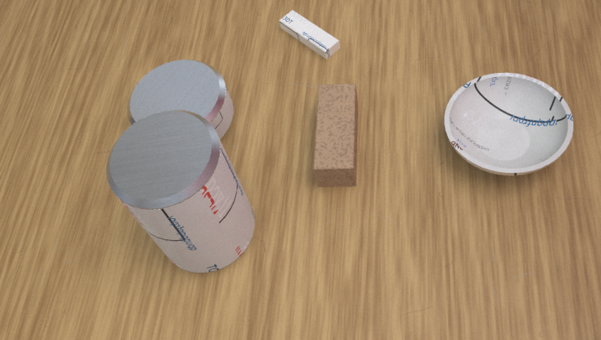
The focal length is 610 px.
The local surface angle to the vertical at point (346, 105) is 90 degrees.
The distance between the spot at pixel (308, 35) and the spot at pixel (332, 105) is 99 millimetres.
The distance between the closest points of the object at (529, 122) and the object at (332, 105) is 67 millimetres.
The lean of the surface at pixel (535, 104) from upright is 45 degrees.
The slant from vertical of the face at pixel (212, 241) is 0 degrees.
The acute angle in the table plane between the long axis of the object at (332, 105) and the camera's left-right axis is 86 degrees.
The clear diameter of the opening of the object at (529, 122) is 84 millimetres.
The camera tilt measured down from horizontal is 57 degrees.
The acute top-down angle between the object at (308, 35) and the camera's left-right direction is 47 degrees.
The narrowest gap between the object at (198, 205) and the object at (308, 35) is 151 millimetres.
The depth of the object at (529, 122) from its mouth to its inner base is 25 millimetres.
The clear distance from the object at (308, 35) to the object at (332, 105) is 51 millimetres.
